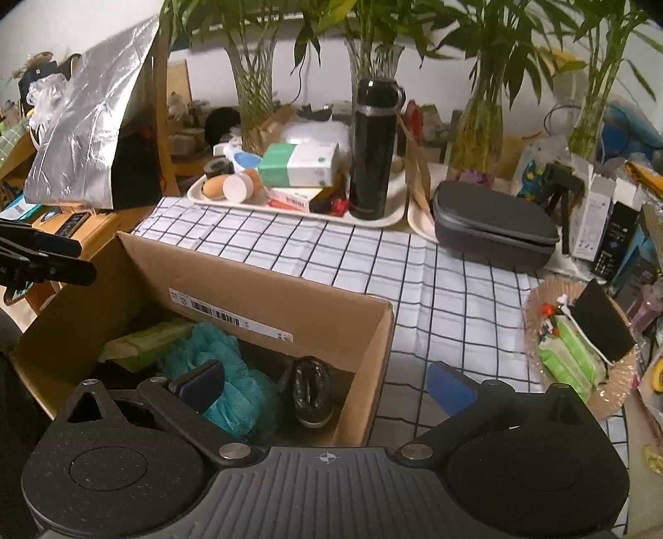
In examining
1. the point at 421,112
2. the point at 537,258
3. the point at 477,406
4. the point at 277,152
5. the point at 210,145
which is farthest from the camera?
the point at 210,145

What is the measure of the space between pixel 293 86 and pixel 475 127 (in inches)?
31.76

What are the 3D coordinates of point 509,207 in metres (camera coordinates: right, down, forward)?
(0.296, -0.132, 0.435)

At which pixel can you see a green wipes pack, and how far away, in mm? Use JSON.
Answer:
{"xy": [144, 336], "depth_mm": 252}

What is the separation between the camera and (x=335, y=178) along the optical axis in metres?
0.53

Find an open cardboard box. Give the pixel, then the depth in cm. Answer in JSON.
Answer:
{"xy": [264, 303], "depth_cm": 22.5}

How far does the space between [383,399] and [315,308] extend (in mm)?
158

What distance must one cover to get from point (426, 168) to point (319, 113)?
0.49m

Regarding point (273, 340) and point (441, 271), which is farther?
point (441, 271)

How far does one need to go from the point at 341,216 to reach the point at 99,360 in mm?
430

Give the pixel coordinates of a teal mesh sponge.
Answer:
(231, 373)

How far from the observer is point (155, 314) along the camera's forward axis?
29.2 centimetres

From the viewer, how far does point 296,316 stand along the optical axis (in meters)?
0.22

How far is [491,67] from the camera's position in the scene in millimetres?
400

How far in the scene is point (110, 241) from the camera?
239 millimetres

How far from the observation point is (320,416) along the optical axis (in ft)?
0.73

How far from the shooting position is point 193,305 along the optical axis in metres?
0.26

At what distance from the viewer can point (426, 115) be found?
770 mm

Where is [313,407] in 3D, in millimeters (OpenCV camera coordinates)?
(-11, 88, 220)

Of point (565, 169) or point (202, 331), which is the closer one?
point (202, 331)
